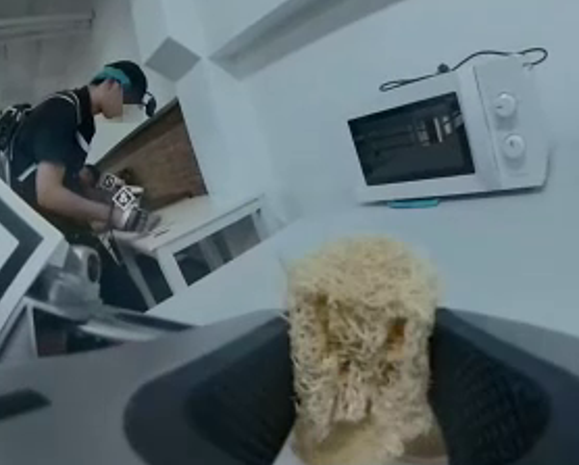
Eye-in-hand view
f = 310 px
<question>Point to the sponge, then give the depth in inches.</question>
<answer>(359, 345), 4.1 inches</answer>
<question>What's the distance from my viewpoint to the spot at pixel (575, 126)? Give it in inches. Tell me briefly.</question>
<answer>It's roughly 25.5 inches from the lens.</answer>
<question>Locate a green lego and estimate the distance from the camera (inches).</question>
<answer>I don't see a green lego.</answer>
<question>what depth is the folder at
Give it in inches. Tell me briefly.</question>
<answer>I can't spot any folder.</answer>
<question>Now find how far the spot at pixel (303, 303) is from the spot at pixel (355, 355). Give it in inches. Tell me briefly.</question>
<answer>Just about 1.0 inches.</answer>
